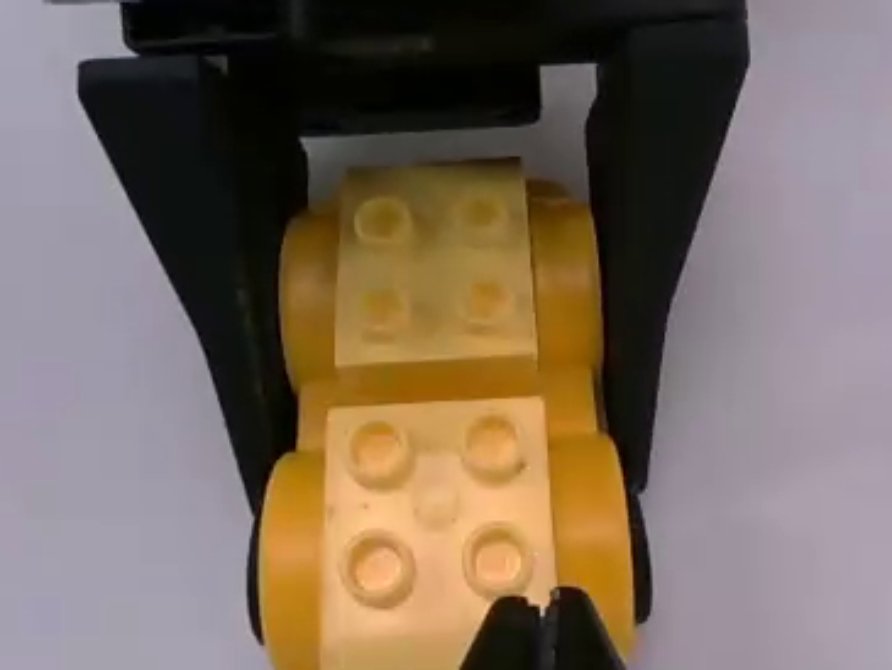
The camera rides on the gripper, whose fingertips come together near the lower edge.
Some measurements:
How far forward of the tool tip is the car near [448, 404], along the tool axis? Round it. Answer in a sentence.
The forward offset of the car near [448, 404] from the gripper's fingertips along the gripper's pointing direction is 2 in.
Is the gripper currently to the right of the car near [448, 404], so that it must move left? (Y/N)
Y
